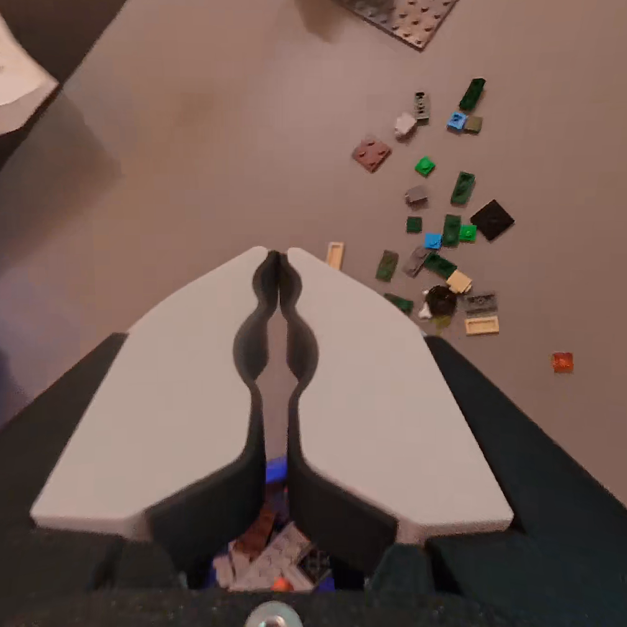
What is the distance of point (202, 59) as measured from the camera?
0.299m

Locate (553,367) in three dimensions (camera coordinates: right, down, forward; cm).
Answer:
(12.0, 2.6, 26.3)

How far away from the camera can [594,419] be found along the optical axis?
0.262 m

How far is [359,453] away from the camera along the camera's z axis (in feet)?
0.243

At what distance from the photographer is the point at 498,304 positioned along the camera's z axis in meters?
0.270

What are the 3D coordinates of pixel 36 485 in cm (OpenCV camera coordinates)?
(-3.7, 2.3, 6.6)

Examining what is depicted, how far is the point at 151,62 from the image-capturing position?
305 mm

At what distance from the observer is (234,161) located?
29.6 cm

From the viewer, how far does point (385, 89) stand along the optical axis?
279 millimetres

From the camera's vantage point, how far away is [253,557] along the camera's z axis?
28.4cm

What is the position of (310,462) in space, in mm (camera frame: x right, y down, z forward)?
(-1, 21, 72)

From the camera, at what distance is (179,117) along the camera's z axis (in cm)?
30.1
